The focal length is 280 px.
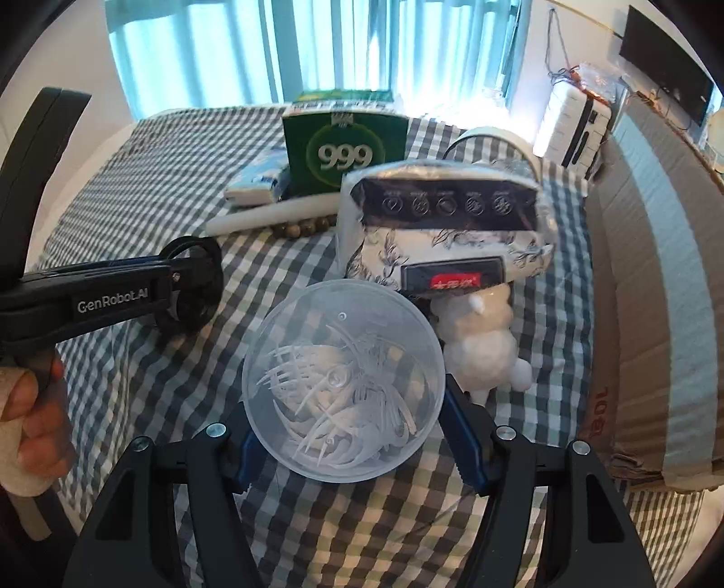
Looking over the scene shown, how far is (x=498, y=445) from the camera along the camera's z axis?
0.225 feet

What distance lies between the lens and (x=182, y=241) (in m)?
0.155

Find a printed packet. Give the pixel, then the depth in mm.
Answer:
[444, 235], 137 mm

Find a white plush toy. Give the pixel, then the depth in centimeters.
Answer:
[484, 357], 13.2 centimeters

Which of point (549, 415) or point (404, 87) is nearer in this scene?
point (549, 415)

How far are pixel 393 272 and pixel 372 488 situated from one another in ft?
0.372

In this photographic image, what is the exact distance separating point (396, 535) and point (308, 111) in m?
0.269

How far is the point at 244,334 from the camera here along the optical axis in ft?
0.577

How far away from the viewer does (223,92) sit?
0.681 m

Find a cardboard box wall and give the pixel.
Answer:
(642,281)

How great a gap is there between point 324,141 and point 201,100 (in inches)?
35.18

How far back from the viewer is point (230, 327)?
7.04 inches

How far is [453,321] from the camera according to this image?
0.459 feet

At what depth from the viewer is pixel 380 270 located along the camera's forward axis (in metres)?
0.136

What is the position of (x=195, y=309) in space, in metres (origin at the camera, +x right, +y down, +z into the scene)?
(-0.113, 0.003, 0.166)

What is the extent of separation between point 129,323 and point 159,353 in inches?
1.85

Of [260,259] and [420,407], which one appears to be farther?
[260,259]

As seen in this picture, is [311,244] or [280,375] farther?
[311,244]

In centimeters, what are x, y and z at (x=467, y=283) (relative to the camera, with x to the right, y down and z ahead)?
(5.0, -1.0, 12.8)

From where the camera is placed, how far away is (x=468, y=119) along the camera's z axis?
109.7 cm
